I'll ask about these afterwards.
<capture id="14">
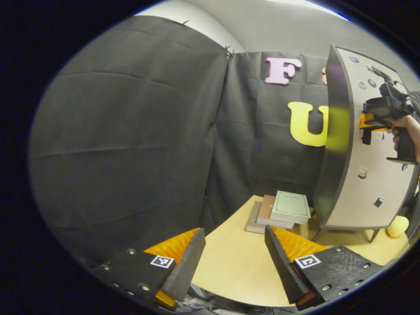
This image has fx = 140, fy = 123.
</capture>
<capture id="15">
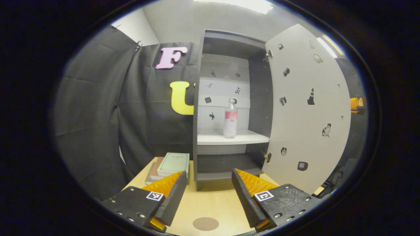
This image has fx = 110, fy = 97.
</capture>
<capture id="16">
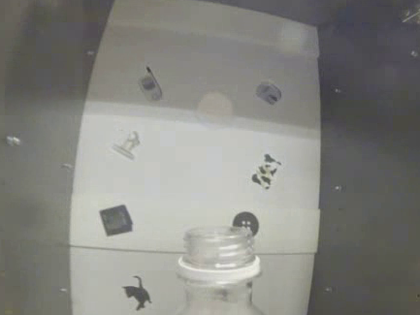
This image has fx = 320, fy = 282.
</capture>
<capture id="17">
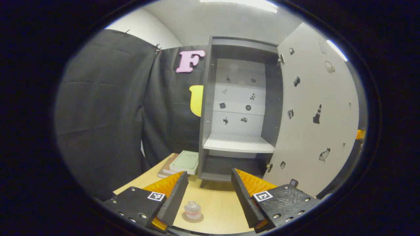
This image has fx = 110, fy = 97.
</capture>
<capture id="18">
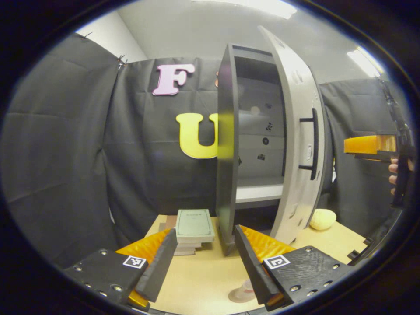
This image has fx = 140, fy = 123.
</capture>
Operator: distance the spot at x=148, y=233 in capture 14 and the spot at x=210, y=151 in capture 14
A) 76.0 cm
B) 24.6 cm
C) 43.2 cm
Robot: A)
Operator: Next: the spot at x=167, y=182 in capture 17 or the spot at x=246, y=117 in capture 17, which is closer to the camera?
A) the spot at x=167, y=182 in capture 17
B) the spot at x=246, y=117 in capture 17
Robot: A)
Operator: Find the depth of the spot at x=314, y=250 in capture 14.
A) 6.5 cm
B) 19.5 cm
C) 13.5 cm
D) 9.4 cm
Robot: A)
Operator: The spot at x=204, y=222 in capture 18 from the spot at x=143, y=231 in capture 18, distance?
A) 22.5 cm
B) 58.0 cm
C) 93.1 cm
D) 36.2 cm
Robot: B)
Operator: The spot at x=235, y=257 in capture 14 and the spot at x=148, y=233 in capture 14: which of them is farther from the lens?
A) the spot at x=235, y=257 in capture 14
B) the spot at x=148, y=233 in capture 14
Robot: B)
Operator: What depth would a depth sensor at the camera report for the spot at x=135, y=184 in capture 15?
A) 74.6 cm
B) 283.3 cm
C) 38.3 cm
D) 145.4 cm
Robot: C)
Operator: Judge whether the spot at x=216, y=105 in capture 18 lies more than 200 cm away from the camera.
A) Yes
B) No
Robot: B)
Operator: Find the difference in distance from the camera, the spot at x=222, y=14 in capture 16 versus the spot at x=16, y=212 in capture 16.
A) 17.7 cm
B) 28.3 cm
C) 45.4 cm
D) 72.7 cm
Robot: B)
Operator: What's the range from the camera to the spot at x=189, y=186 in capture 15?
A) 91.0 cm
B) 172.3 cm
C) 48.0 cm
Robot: C)
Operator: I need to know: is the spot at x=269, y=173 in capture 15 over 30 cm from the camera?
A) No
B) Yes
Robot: B)
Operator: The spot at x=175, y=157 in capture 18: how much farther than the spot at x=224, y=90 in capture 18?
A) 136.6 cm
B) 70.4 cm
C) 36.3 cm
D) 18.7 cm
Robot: C)
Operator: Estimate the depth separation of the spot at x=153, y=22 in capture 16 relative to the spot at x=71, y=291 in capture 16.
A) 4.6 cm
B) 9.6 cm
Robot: B)
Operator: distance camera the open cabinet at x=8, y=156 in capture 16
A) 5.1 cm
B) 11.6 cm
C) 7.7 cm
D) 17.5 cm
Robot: D)
